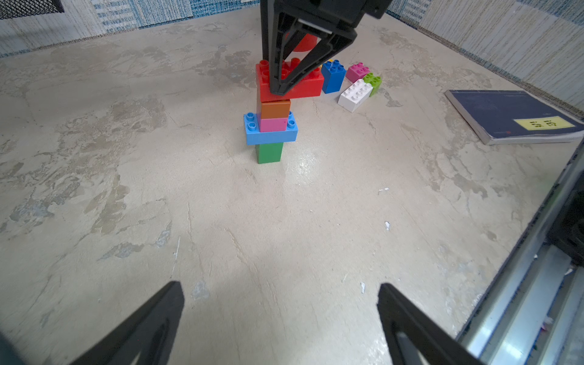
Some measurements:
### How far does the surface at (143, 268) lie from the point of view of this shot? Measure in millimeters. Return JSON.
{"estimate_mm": 205}

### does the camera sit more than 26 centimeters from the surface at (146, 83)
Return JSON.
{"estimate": true}

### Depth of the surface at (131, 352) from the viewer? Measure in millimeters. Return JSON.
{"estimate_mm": 62}

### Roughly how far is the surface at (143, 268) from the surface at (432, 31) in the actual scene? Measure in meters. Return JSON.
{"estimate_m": 0.828}

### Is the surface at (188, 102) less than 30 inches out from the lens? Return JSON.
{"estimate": true}

